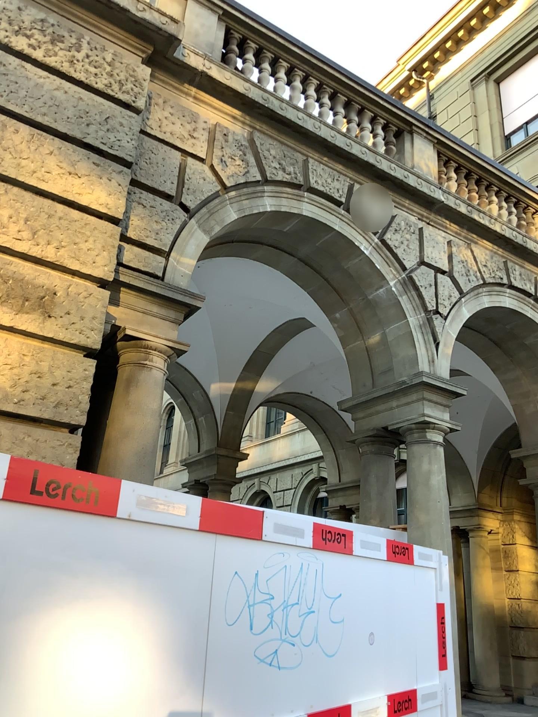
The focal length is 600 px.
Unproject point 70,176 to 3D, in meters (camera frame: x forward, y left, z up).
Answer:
(4.13, 1.37, 1.21)

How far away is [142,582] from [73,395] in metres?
1.59

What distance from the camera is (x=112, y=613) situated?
2279 mm

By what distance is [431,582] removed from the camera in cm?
490

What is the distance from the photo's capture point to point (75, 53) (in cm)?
446

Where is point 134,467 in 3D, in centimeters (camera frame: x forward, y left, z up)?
(408, 91, -80)

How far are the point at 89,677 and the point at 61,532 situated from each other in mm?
534

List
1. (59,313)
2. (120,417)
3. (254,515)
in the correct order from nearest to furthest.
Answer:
(254,515) < (59,313) < (120,417)

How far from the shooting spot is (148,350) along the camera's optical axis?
4355 millimetres

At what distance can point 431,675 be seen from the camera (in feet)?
15.6

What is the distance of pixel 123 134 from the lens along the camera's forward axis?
4.57 meters

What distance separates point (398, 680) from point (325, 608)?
46.6 inches

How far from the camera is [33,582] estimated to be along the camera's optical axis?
2033 mm

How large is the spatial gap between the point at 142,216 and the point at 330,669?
3.36 meters

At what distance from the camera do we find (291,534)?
132 inches

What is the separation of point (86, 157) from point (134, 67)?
1034mm

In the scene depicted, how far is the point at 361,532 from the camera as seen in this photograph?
4.01 meters

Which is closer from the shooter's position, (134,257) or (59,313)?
(59,313)

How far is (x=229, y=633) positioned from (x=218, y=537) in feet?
1.46

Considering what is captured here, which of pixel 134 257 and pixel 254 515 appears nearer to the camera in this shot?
pixel 254 515

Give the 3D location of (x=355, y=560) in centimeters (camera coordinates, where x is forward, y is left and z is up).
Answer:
(391, -58, -137)

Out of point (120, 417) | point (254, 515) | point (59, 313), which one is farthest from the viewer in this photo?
point (120, 417)
